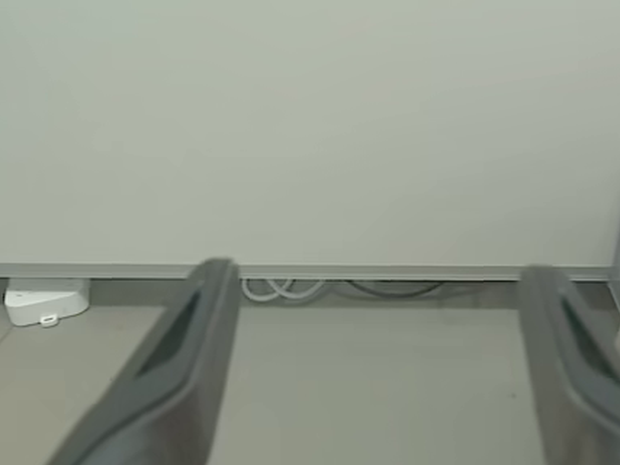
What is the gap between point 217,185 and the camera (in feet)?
2.52

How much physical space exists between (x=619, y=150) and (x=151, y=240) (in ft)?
1.69

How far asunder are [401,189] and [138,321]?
14.55 inches

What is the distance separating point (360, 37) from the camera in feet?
2.14

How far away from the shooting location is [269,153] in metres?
0.74

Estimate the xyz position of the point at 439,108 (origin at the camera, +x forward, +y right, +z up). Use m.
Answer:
(0.682, 0.124, 0.120)

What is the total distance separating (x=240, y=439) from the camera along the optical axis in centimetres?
71.8

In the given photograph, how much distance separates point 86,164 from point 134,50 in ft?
0.48

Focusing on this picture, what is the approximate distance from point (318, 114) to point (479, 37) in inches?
6.76

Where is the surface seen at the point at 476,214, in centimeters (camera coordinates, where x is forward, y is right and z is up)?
(74.6, 17.7, 1.9)

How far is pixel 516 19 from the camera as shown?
62.2 centimetres

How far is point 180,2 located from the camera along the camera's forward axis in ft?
2.16

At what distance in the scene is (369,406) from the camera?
0.74 m

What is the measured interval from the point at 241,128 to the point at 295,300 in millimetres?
259

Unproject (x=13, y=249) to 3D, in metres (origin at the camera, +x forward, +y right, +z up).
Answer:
(0.855, -0.341, -0.020)

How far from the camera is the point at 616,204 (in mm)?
714

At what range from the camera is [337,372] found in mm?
783

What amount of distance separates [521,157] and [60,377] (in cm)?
55.7
